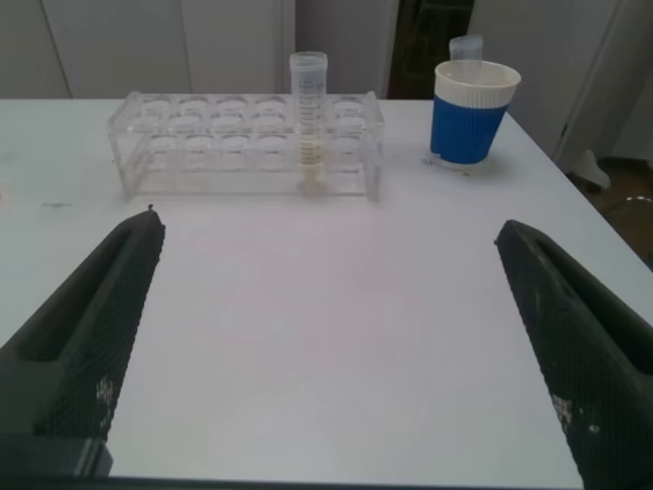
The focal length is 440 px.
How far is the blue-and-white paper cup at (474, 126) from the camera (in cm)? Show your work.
True span ≈ 10.2 cm
Edge pixels: (471, 166), (479, 61)
Span in pixels = √((479 - 471)² + (166 - 61)²) = 105 px
Distance from the camera = focal length · true span / span in pixels = 440 · 10.2 / 105 = 42.7 cm
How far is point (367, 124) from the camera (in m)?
0.390
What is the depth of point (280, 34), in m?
1.031
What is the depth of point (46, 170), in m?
0.463
